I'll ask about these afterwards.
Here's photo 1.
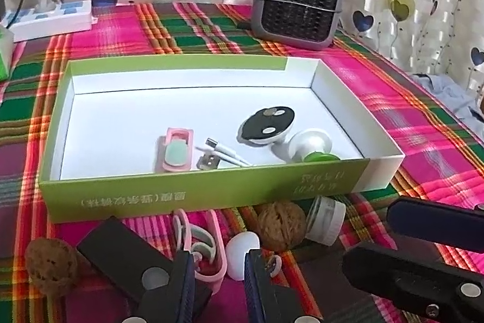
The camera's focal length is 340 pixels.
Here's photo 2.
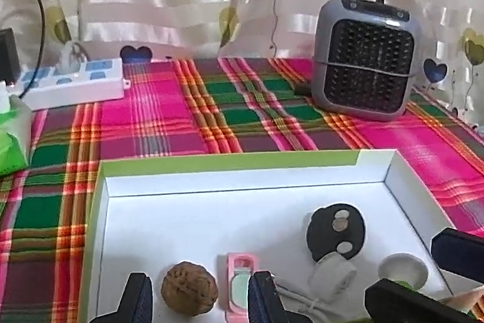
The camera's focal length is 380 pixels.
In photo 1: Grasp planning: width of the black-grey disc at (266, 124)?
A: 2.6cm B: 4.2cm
B
